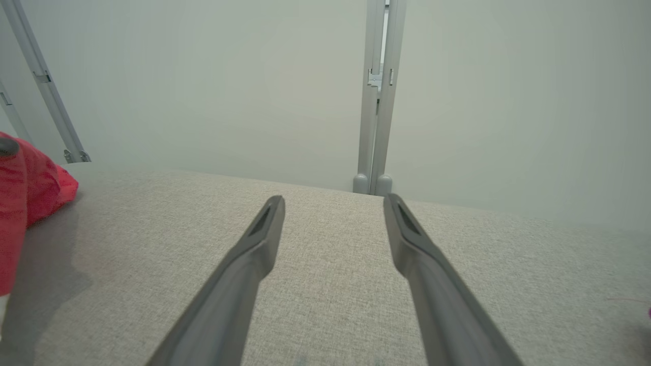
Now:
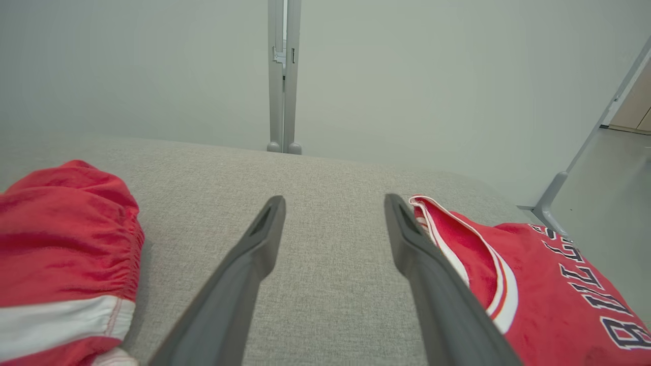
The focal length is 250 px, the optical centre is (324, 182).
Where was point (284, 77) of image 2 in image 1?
[378, 101]
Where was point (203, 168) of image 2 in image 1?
[300, 226]
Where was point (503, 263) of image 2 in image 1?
out of view
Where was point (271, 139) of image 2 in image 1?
[359, 171]
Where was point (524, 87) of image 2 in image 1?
out of view
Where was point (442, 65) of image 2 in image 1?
[594, 75]
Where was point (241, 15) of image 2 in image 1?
[335, 36]
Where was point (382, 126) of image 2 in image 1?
[500, 156]
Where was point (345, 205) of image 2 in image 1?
[524, 309]
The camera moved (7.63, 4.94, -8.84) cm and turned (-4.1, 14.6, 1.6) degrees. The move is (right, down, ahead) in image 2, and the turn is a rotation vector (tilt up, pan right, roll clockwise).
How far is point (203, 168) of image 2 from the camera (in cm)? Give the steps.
Match in image 1: (300, 226)
Lens distortion: small
With the camera's turn undone = (300, 226) rotated by (4.1, -14.6, -1.6) degrees = (234, 211)
Disparity in y = 211 − 168 = 43 px
Pixels from centre = 211 − 182 = 29 px
Depth = (focal length × move down − pixels from centre × move ahead) ÷ disparity = (250 × 4.94 − 29 × (-8.84)) ÷ 43 = (1235 − (-256.36)) ÷ 43 = 1491.36 ÷ 43 = 34.7 cm
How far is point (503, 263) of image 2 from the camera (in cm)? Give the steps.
Match in image 1: out of view, so can't triangulate
Depth by eye ≈ 22.8 cm
